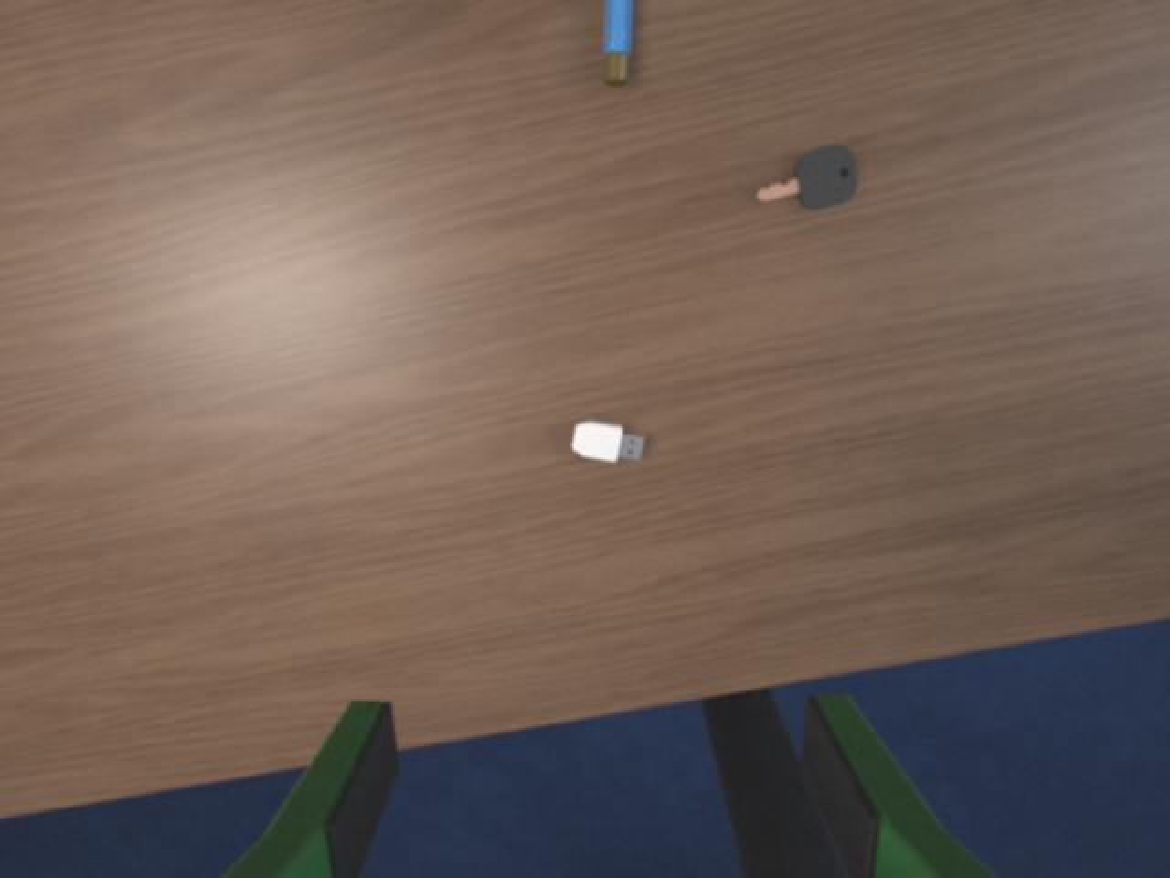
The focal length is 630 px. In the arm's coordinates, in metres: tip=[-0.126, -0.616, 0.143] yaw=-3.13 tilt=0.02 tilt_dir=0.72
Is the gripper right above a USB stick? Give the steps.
USB stick: at (606, 441)
Spot straight below the gripper: (597, 449)
Error right in the picture ~ 0.004 m
Error up in the picture ~ 0.004 m
Picture right, in the arm's axes = (cos(yaw), sin(yaw)) = (cos(-3.13), sin(-3.13)) = (-1.000, -0.012)
Picture up, in the arm's axes = (-sin(yaw), cos(yaw)) = (0.012, -1.000)
Move = error right * picture right + error up * picture up = 0.004 * (-1.000, -0.012) + 0.004 * (0.012, -1.000) = (-0.004, -0.004) m
New position = tip + move = (-0.126, -0.616) + (-0.004, -0.004) = (-0.130, -0.620) m
Distance to move = sqrt((-0.004)**2 + (-0.004)**2) = 0.006 m
Lined up (within 0.02 m)? 0.006 < 0.02, so yes
